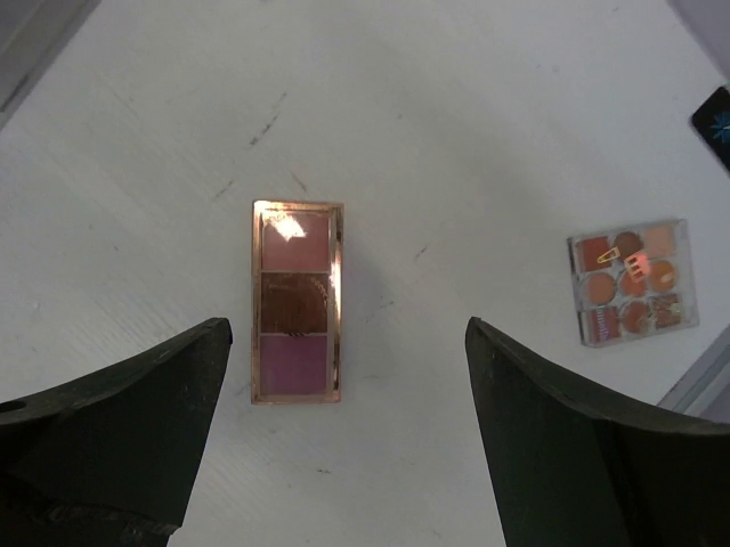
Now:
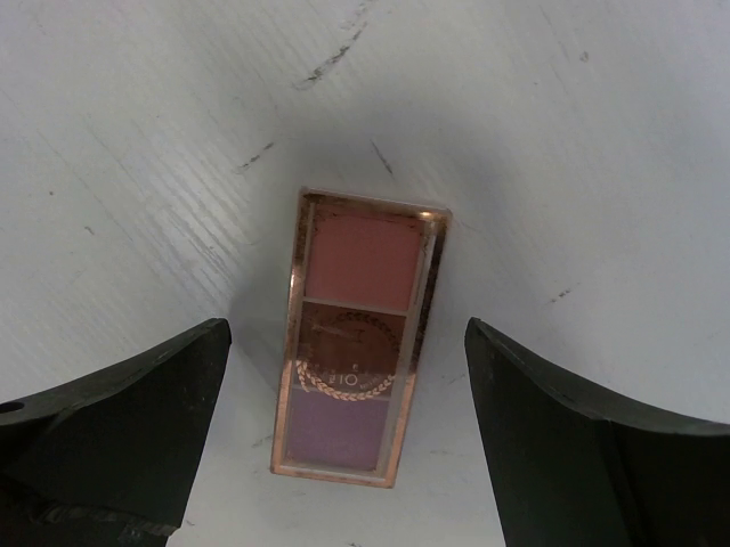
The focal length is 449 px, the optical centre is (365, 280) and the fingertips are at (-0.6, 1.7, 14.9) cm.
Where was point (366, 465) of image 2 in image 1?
[318, 388]
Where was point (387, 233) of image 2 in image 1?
[308, 220]
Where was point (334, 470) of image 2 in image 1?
[296, 397]
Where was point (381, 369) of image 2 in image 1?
[318, 312]
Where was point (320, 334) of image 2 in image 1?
[275, 291]
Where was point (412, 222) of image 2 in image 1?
[322, 212]
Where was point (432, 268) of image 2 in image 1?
[338, 239]
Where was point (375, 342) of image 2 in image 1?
[311, 293]
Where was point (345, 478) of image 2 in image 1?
[304, 400]
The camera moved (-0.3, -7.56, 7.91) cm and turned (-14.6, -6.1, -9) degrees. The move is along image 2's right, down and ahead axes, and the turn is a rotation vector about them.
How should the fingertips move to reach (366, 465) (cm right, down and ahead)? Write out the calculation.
Same point in image 1: (318, 388)
Lens distortion: small
With the camera's turn undone = (318, 388) rotated by (14.6, 6.1, 9) degrees = (360, 267)
Disparity in y = 267 - 465 = -198 px
Pixels from centre = 267 - 280 = -13 px
Depth = (focal length * move down - pixels from centre * move ahead) / disparity = (449 * (-7.56) - (-13) * 7.91) / (-198) = (-3394.44 - (-102.83)) / (-198) = -3291.61 / (-198) = 16.6 cm
Right of the camera = (x - centre x) * depth / focal length = (366 - 365) * 16.6 / 449 = 0.0 cm
Down from the camera = (y - centre y) * depth / focal length = (465 - 280) * 16.6 / 449 = 6.8 cm
From the fingertips = (right, down, depth) - fingertips = (0.0, 6.8, 16.6) - (-0.6, 1.7, 14.9) = (0.6, 5.1, 1.7) cm
Between the fingers? no
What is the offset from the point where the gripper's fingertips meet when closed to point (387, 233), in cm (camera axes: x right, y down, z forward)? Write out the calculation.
Same point in image 1: (308, 220)
Lens distortion: small
With the camera's turn undone = (308, 220) rotated by (14.6, 6.1, 9) degrees = (374, 93)
Disparity in y = 93 - 233 = -140 px
Pixels from centre = 93 - 280 = -187 px
Depth = (focal length * move down - pixels from centre * move ahead) / disparity = (449 * (-7.56) - (-187) * 7.91) / (-140) = (-3394.44 - (-1479.17)) / (-140) = -1915.27 / (-140) = 13.7 cm
Right of the camera = (x - centre x) * depth / focal length = (387 - 365) * 13.7 / 449 = 0.7 cm
Down from the camera = (y - centre y) * depth / focal length = (233 - 280) * 13.7 / 449 = -1.4 cm
From the fingertips = (right, down, depth) - fingertips = (0.7, -1.4, 13.7) - (-0.6, 1.7, 14.9) = (1.3, -3.1, -1.2) cm
Between the fingers? no
